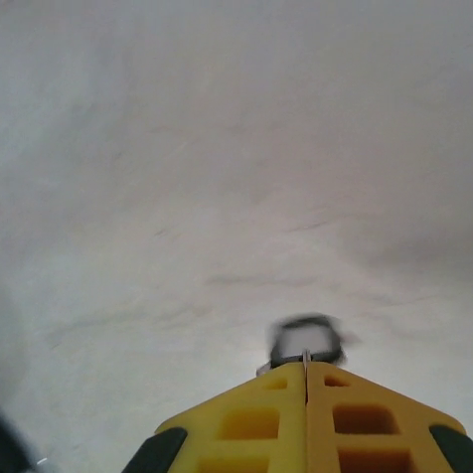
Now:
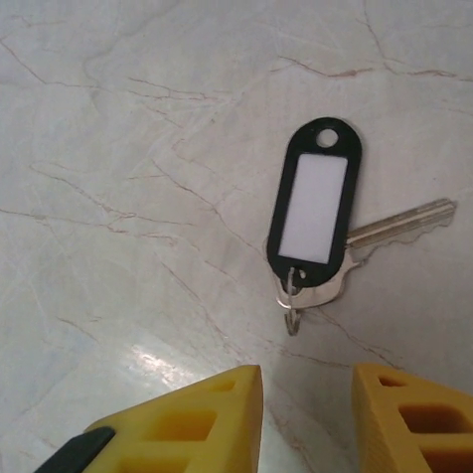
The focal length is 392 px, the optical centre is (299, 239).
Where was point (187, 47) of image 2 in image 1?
out of view
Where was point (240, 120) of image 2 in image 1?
out of view
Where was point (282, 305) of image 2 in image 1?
out of view
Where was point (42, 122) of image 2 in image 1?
[464, 389]
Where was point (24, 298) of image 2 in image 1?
out of view
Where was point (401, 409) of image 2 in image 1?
on the gripper
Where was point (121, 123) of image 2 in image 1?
out of view
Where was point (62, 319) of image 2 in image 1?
out of view
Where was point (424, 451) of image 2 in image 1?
on the gripper
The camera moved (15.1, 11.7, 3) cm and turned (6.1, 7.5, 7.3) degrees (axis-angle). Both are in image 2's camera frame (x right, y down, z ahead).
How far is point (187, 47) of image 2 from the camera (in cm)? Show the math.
Match in image 1: out of view, so can't triangulate
Estimated depth ≈ 12.8 cm
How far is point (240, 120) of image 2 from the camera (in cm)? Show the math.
Match in image 1: out of view, so can't triangulate
Estimated depth ≈ 12.0 cm
